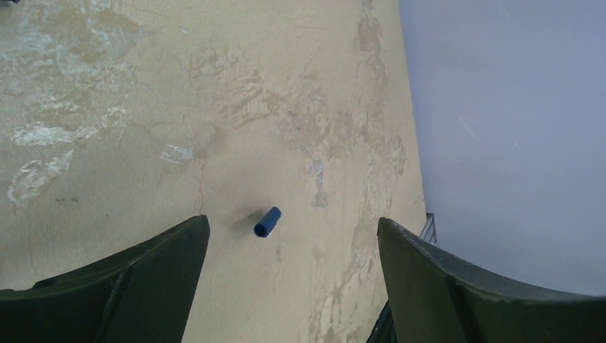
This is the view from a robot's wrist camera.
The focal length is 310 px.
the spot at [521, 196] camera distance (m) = 0.58
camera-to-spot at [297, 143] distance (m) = 0.31
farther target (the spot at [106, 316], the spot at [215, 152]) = spot at [215, 152]
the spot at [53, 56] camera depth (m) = 0.15
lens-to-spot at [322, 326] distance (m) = 0.35
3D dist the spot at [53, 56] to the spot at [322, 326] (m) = 0.34
